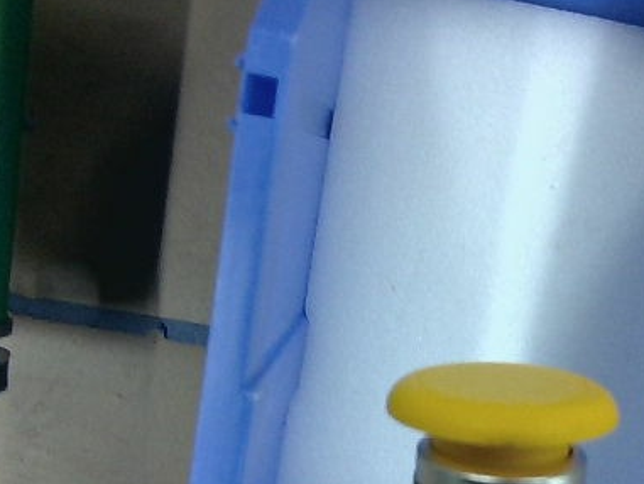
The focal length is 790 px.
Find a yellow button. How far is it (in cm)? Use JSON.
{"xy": [489, 413], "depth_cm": 13.6}
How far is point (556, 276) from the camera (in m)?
0.322
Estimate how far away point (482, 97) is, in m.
0.308
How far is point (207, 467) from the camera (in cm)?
22.3
